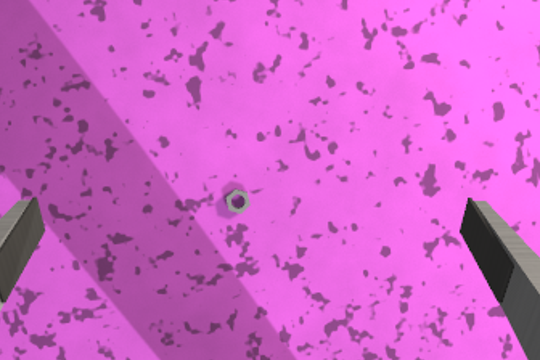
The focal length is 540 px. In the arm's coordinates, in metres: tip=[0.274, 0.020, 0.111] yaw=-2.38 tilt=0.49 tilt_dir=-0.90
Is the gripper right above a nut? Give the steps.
Nut: at (238, 209)
Spot straight below the gripper: (237, 175)
Error right in the picture ≈ 0.000 m
Error up in the picture ≈ -0.020 m
Picture right, in the arm's axes = (cos(yaw), sin(yaw)) = (cos(-2.38), sin(-2.38)) = (-0.724, -0.690)
Picture up, in the arm's axes = (-sin(yaw), cos(yaw)) = (0.690, -0.724)
Move = error right × picture right + error up × picture up = 0.000 × (-0.724, -0.690) + (-0.020) × (0.690, -0.724) = (-0.014, 0.014) m
New position = tip + move = (0.274, 0.020) + (-0.014, 0.014) = (0.260, 0.034) m
Length of the move = √((-0.014)² + 0.014²) = 0.01980 m
Lined up (within 0.02 m)? 0.01980 < 0.02, so yes
